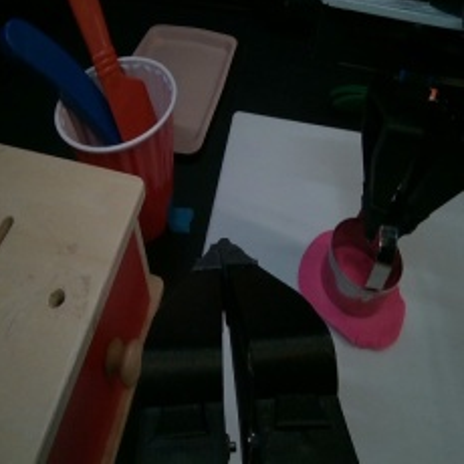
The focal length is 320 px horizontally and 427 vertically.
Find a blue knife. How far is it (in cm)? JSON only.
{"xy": [49, 59], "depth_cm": 23.5}
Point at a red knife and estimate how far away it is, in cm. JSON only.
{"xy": [85, 19], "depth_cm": 25.2}
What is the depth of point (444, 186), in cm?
18.5
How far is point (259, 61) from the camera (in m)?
0.473
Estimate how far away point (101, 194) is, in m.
0.204
